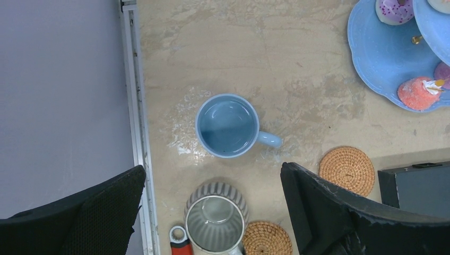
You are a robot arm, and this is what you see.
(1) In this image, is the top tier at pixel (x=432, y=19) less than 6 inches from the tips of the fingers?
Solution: Nope.
